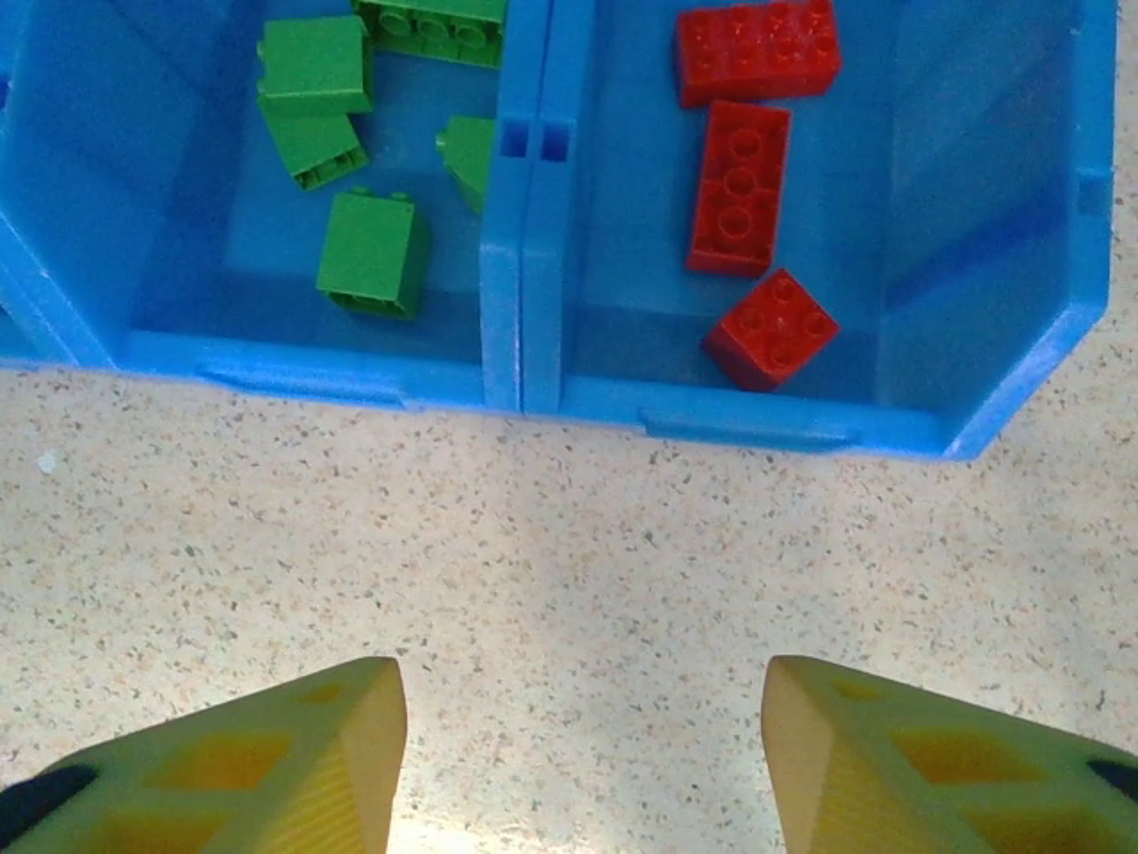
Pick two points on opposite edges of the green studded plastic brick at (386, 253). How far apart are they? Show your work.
True size ≈ 4.0 cm
Endpoints: (327, 242), (428, 262)
Size in the image = √((428 − 327)² + (262 − 242)²) = 103 px
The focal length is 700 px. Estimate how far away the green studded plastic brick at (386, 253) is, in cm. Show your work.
Depth = focal length × true size ÷ size in the image = 700 × 4.0 ÷ 103 = 27.2 cm
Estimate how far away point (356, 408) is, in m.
0.29
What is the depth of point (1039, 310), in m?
0.19
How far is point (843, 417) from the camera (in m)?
0.23
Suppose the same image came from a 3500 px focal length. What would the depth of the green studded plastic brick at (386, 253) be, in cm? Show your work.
Depth = focal length × true size ÷ size in the image = 3500 × 4.0 ÷ 103 = 135.9 cm
